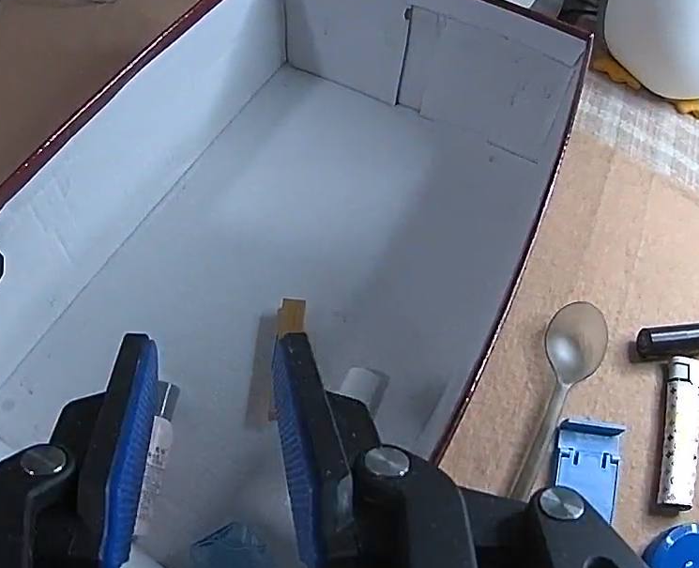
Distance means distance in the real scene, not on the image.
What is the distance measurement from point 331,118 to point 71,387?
0.224 meters

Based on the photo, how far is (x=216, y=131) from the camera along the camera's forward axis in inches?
13.26

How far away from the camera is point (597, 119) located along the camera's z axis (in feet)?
1.263

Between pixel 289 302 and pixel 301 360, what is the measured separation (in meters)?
0.170

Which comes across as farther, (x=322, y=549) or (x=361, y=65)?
(x=361, y=65)

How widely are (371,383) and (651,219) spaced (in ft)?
0.713

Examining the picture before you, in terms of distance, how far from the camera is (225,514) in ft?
0.793

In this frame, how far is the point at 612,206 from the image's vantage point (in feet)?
1.135

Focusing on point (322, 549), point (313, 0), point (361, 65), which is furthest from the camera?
point (361, 65)

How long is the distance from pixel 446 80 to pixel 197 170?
0.161 meters

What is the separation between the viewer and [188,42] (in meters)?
0.261

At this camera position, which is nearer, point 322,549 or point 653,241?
point 322,549

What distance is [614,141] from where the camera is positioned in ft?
1.235

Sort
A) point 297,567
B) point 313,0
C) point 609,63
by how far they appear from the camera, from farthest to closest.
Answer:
point 609,63 > point 313,0 > point 297,567

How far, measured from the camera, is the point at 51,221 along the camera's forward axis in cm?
23.2

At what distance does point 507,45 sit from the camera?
294mm

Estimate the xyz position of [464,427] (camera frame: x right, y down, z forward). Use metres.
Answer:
(0.058, 0.070, 0.273)

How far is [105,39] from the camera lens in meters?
0.385

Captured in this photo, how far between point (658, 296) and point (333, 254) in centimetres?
20.0

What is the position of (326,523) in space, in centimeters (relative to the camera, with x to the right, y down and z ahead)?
(-0.2, 3.4, 7.7)

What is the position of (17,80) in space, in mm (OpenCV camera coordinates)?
(-244, -149, 359)

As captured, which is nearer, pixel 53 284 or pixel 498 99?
pixel 53 284

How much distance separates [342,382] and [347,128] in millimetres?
164
